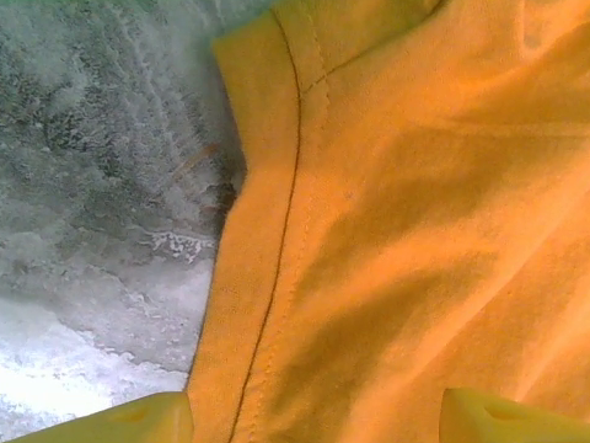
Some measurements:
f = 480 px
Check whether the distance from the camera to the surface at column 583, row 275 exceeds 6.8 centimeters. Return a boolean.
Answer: true
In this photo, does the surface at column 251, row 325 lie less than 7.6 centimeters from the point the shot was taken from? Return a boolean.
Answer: false
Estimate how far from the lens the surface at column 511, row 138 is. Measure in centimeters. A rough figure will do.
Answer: 14 centimeters
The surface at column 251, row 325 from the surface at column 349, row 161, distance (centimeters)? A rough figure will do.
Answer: 5 centimeters
